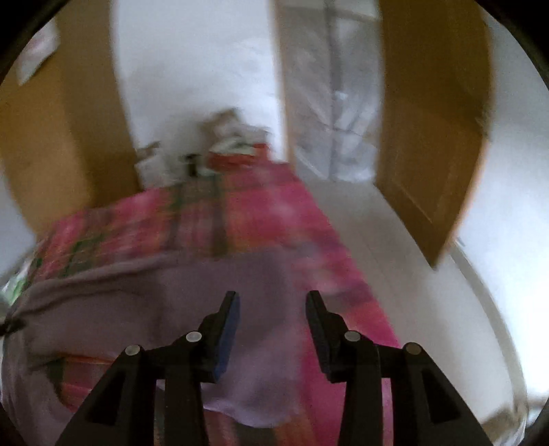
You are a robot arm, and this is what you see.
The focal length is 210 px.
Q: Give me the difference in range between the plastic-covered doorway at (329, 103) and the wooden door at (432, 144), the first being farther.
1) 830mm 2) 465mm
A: 2
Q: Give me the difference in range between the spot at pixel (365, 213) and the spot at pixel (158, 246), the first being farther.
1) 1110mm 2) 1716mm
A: 1
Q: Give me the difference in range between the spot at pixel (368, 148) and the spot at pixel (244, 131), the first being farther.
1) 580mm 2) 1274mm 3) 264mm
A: 1
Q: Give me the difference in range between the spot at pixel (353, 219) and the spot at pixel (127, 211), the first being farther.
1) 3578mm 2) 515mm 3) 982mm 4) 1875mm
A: 3
